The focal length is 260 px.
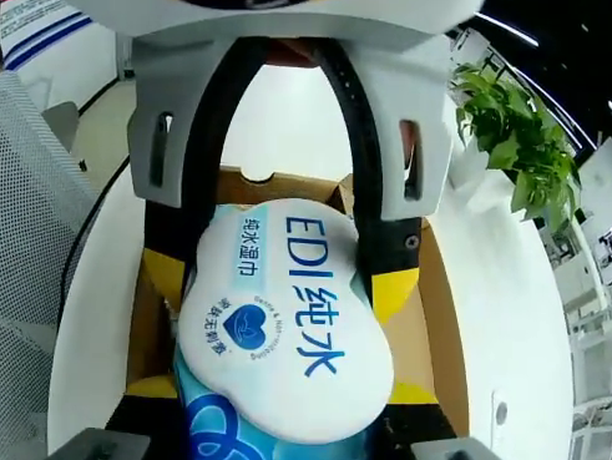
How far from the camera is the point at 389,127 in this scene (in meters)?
0.068

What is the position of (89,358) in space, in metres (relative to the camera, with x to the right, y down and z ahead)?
(-0.192, 0.111, 0.154)

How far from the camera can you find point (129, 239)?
0.759ft

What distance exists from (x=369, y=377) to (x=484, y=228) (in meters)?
0.582

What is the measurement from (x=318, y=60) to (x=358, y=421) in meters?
0.107

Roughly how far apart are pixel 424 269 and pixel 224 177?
0.817 ft

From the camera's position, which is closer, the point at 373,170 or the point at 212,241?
the point at 373,170

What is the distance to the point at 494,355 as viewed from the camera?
31.7 centimetres

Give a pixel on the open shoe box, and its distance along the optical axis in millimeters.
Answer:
(436, 321), 261 millimeters

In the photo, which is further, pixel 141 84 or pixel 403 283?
pixel 403 283

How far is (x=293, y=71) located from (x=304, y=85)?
86 mm

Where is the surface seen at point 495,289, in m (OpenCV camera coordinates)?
(0.371, 0.103, 0.404)

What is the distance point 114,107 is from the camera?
4.679ft

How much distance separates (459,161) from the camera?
0.524 metres

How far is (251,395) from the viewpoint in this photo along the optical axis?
6.3cm

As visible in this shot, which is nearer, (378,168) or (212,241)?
(378,168)

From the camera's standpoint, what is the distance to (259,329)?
7.6 cm

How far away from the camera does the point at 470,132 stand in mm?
484
